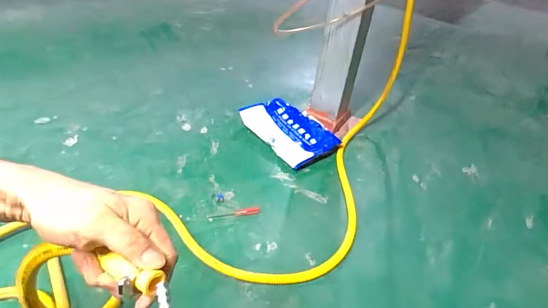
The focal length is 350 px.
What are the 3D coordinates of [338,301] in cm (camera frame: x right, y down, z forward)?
(12.5, 28.4, 68.2)

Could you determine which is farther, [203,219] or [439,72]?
[439,72]

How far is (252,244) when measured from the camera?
77.2cm

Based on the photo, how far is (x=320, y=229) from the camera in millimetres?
827

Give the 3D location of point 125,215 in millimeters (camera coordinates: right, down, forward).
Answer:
(-110, 46, 262)

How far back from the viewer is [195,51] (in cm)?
154.9

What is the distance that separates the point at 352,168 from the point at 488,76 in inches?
44.62

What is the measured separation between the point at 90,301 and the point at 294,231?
0.428 meters

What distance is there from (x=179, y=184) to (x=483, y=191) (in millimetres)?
842

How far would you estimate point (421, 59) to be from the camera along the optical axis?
70.85 inches

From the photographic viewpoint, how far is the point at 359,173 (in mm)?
1014

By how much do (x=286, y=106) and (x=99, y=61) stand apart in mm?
782

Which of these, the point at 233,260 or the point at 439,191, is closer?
the point at 233,260

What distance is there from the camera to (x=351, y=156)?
107.2cm

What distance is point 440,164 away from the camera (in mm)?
1086

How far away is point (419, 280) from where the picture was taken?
73.7 centimetres

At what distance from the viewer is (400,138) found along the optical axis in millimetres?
1185

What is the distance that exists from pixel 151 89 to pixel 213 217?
0.648 meters

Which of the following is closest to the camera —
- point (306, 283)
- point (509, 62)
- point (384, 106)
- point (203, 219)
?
point (306, 283)

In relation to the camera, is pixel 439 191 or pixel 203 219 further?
pixel 439 191

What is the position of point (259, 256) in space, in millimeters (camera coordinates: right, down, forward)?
(-31, 218, 754)

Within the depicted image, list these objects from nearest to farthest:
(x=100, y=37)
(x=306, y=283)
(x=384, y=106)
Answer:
(x=306, y=283)
(x=384, y=106)
(x=100, y=37)

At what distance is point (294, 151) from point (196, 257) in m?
0.442
